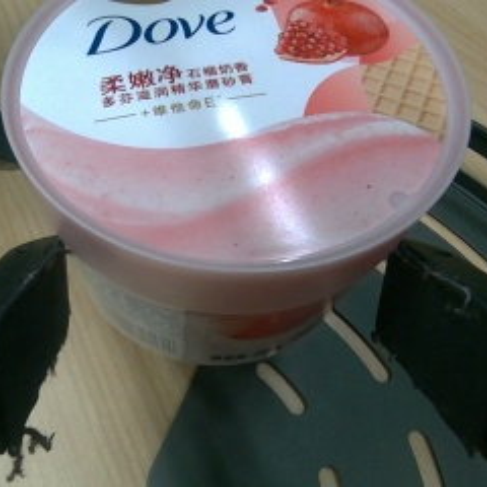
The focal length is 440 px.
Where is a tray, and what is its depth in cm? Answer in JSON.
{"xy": [360, 427], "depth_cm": 17.7}
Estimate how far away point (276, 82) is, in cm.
7.7
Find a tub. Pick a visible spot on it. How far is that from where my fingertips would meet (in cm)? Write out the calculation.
Where the fingertips would meet: at (214, 268), depth ≈ 11.2 cm
Tub: at (238, 143), depth ≈ 7.2 cm
Forward = object depth − fingertip depth = 7.2 − 11.2 = -4.0 cm
Right of the fingertips ≈ 0.1 cm
Down from the fingertips ≈ -2.3 cm
Straight-line distance = √(forward² + right² + down²) = √((-4.0)² + 0.1² + (-2.3)²) = 4.6 cm
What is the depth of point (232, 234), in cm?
6.5
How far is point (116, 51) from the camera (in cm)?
8.0
